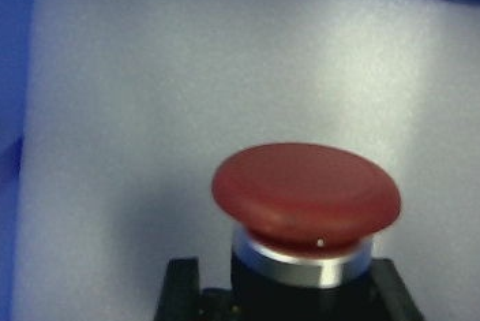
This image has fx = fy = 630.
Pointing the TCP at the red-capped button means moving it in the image up.
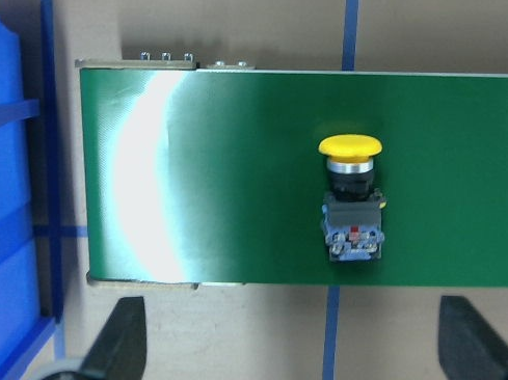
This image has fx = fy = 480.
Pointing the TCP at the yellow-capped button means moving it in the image up.
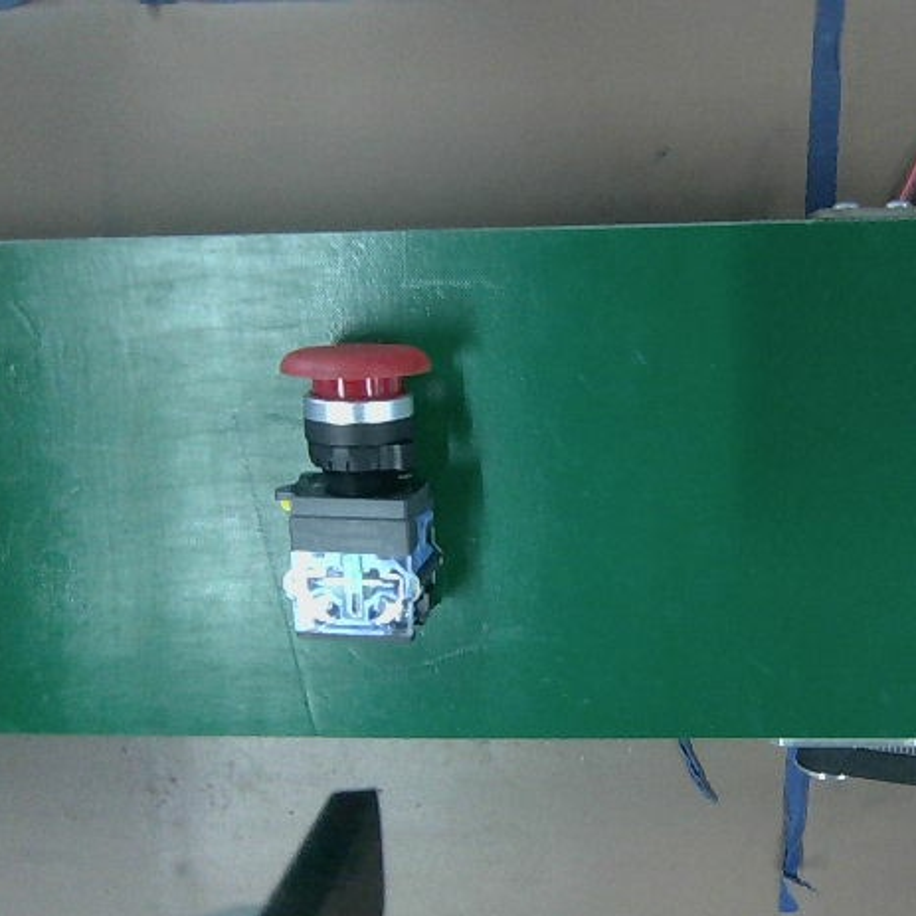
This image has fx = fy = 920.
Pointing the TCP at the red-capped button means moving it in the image up.
